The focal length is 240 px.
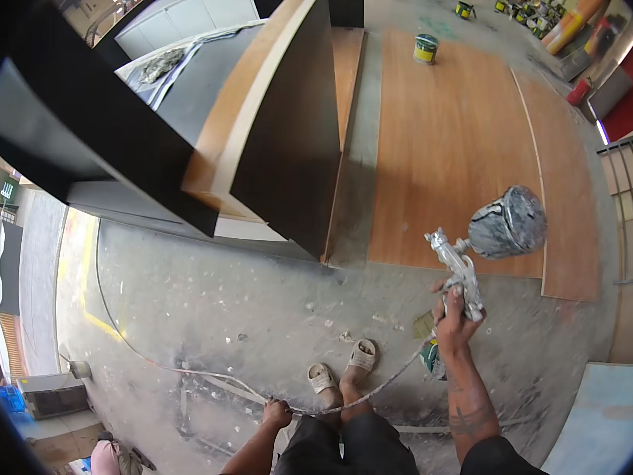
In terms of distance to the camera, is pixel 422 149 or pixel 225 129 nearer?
pixel 225 129

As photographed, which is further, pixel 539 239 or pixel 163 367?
pixel 163 367

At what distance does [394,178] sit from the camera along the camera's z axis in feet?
3.814

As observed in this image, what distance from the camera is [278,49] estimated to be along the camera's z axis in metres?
0.290

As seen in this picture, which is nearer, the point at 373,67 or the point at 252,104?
the point at 252,104

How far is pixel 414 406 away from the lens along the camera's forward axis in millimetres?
947

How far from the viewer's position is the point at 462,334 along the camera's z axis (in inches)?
11.25

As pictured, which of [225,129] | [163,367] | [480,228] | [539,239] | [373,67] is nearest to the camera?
[539,239]

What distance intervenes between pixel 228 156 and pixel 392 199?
39.88 inches

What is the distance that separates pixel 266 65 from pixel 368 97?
4.014 ft

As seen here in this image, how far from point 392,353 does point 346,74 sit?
162.2cm

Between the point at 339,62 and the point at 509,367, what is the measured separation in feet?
7.114

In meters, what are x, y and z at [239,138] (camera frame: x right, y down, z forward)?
(-0.093, -0.116, 0.262)

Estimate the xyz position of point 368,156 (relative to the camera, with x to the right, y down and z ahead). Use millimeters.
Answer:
(276, -436, 1237)

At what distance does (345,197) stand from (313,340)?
72.3cm

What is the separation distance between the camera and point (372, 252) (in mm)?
1137

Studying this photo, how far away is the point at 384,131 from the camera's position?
123.1cm

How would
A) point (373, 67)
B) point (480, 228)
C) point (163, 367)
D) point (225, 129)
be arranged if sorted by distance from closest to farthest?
1. point (480, 228)
2. point (225, 129)
3. point (163, 367)
4. point (373, 67)

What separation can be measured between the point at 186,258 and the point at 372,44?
196.5cm

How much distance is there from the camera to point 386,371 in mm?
1000

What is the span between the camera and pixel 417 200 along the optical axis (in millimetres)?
1121

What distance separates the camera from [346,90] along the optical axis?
49.97 inches

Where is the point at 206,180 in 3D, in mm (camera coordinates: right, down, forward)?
(-131, -66, 261)
